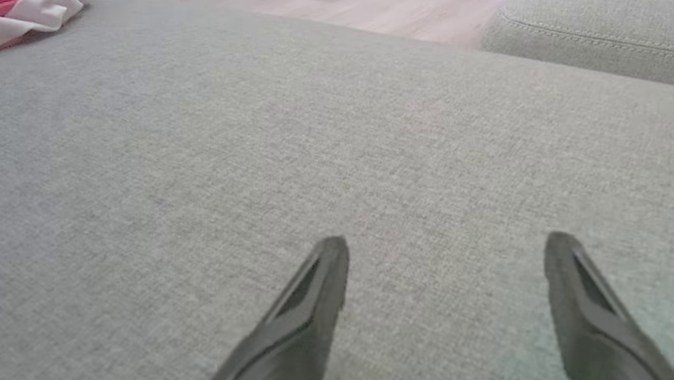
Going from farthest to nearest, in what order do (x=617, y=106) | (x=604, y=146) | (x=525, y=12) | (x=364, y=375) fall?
(x=525, y=12), (x=617, y=106), (x=604, y=146), (x=364, y=375)

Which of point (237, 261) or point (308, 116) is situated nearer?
point (237, 261)

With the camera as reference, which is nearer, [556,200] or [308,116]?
[556,200]

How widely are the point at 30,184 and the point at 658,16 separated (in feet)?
1.56

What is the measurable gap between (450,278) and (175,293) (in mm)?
69

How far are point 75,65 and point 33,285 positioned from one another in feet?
0.58

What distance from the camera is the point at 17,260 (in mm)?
153

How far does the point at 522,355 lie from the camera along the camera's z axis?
0.326 feet

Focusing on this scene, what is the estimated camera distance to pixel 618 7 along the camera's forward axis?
0.43 meters

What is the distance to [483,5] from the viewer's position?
5.460 feet

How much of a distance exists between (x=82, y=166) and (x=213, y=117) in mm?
49

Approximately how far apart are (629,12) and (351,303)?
0.45 m

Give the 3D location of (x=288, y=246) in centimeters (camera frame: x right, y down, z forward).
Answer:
(-1.3, 1.6, 14.0)

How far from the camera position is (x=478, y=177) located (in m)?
0.15

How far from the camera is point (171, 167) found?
18.3cm

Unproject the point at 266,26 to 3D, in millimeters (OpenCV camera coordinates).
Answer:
(-43, -103, 327)

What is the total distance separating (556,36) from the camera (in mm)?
439

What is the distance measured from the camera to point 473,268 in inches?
4.81

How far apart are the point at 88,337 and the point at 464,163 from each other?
0.12m

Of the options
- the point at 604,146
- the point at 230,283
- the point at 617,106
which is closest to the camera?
the point at 230,283

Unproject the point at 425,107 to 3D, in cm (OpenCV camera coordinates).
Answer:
(3.7, -3.5, 20.4)

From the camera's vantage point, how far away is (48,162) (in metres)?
0.20

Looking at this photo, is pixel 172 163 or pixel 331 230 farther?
pixel 172 163
